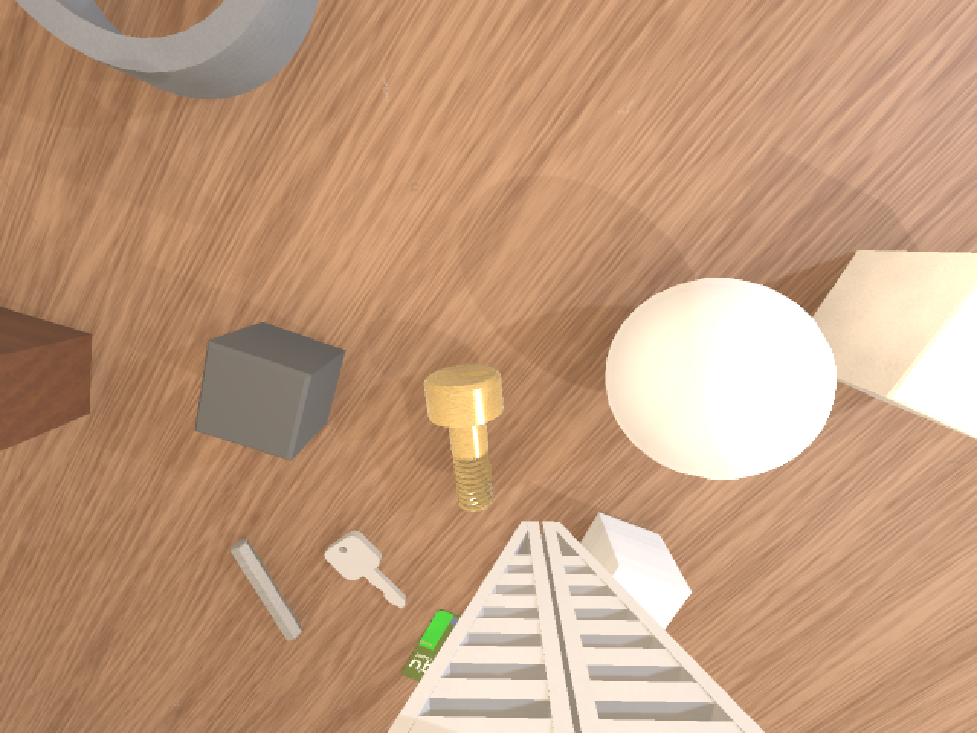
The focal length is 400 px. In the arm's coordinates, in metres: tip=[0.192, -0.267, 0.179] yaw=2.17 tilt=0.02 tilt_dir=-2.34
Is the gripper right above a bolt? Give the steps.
Bolt: pixel (466, 410)
Where the gripper would land: (517, 384)
Offset right in the image ≈ -0.020 m
Offset up in the image ≈ 0.001 m
Image right, in the arm's axes = (cos(yaw), sin(yaw)) = (cos(2.17), sin(2.17)) = (-0.564, 0.826)
Image up, in the arm's axes = (-sin(yaw), cos(yaw)) = (-0.826, -0.564)
Move = offset right × image right + offset up × image up = -0.020 × (-0.564, 0.826) + 0.001 × (-0.826, -0.564) = (0.010, -0.017) m
New position = tip + move = (0.192, -0.267) + (0.010, -0.017) = (0.202, -0.284) m
Length of the move = √(0.010² + (-0.017)²) = 0.01972 m
Lined up (within 0.02 m)? 0.01972 < 0.02, so yes
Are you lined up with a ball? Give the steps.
Ball: pixel (721, 377)
Where the gripper would land: (517, 384)
Offset right in the image ≈ 0.050 m
Offset up in the image ≈ 0.025 m
Image right, in the arm's axes = (cos(yaw), sin(yaw)) = (cos(2.17), sin(2.17)) = (-0.564, 0.826)
Image up, in the arm's axes = (-sin(yaw), cos(yaw)) = (-0.826, -0.564)
Move = offset right × image right + offset up × image up = 0.050 × (-0.564, 0.826) + 0.025 × (-0.826, -0.564) = (-0.049, 0.027) m
New position = tip + move = (0.192, -0.267) + (-0.049, 0.027) = (0.143, -0.240) m
Length of the move = √((-0.049)² + 0.027²) = 0.056 m
Lined up (within 0.02 m)? 0.056 ≥ 0.02, so no
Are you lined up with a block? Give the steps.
Block: pixel (638, 565)
Where the gripper would land: (517, 384)
Offset right in the image ≈ 0.051 m
Offset up in the image ≈ -0.069 m
Image right, in the arm's axes = (cos(yaw), sin(yaw)) = (cos(2.17), sin(2.17)) = (-0.564, 0.826)
Image up, in the arm's axes = (-sin(yaw), cos(yaw)) = (-0.826, -0.564)
Move = offset right × image right + offset up × image up = 0.051 × (-0.564, 0.826) + (-0.069) × (-0.826, -0.564) = (0.028, 0.081) m
New position = tip + move = (0.192, -0.267) + (0.028, 0.081) = (0.220, -0.186) m
Length of the move = √(0.028² + 0.081²) = 0.086 m
Lined up (within 0.02 m)? 0.086 ≥ 0.02, so no
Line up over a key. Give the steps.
Key: pixel (362, 562)
Where the gripper would land: (517, 384)
Offset right in the image ≈ -0.074 m
Offset up in the image ≈ -0.095 m
Image right, in the arm's axes = (cos(yaw), sin(yaw)) = (cos(2.17), sin(2.17)) = (-0.564, 0.826)
Image up, in the arm's axes = (-sin(yaw), cos(yaw)) = (-0.826, -0.564)
Move = offset right × image right + offset up × image up = -0.074 × (-0.564, 0.826) + (-0.095) × (-0.826, -0.564) = (0.120, -0.008) m
New position = tip + move = (0.192, -0.267) + (0.120, -0.008) = (0.312, -0.275) m
Length of the move = √(0.120² + (-0.008)²) = 0.120 m
Lined up before moving (within 0.02 m)? 0.120 ≥ 0.02, so no
